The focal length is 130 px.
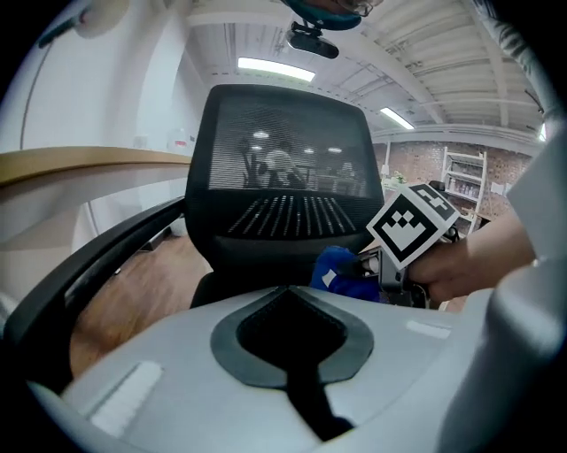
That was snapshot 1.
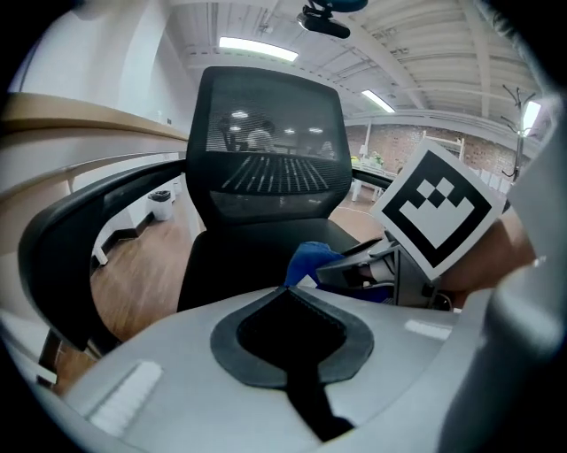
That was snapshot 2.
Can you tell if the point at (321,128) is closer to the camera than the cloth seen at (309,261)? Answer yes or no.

no

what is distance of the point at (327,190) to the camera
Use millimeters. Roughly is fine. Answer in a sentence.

Seen from the camera, the point at (327,190) lies at a depth of 428 mm.

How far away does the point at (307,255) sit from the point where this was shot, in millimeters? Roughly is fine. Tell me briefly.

The depth of the point at (307,255) is 193 mm.

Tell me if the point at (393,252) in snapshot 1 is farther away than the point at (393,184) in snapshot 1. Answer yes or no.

no

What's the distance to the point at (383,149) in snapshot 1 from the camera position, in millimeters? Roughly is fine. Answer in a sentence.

The point at (383,149) in snapshot 1 has a depth from the camera of 3492 mm.

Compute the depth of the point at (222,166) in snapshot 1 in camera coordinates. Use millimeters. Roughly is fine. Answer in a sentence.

The point at (222,166) in snapshot 1 has a depth from the camera of 255 mm.

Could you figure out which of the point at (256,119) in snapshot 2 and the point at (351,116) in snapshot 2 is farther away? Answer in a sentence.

Measured from the camera, the farther of the point at (256,119) in snapshot 2 and the point at (351,116) in snapshot 2 is the point at (351,116) in snapshot 2.

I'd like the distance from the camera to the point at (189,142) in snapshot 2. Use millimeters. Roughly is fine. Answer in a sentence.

Looking through the camera, the point at (189,142) in snapshot 2 is about 248 mm away.

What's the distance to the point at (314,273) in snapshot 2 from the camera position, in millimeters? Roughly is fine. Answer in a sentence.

From where the picture was taken, the point at (314,273) in snapshot 2 is about 182 mm away.

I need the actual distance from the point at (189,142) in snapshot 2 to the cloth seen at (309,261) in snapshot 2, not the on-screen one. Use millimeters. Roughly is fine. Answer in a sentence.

The distance separating the point at (189,142) in snapshot 2 and the cloth seen at (309,261) in snapshot 2 is roughly 368 mm.

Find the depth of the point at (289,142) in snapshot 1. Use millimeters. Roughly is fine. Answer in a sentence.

The depth of the point at (289,142) in snapshot 1 is 292 mm.

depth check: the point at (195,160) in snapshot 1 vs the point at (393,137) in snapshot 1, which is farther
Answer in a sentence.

Ranking the point at (195,160) in snapshot 1 and the point at (393,137) in snapshot 1 by depth, the farther comes out as the point at (393,137) in snapshot 1.

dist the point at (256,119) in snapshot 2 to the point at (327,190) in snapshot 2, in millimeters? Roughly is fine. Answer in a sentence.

As the crow flies, the point at (256,119) in snapshot 2 to the point at (327,190) in snapshot 2 is 305 mm.

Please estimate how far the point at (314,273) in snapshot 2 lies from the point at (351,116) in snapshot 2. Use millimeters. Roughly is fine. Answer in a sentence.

In the real scene, the point at (314,273) in snapshot 2 and the point at (351,116) in snapshot 2 are separated by 5886 mm, point to point.

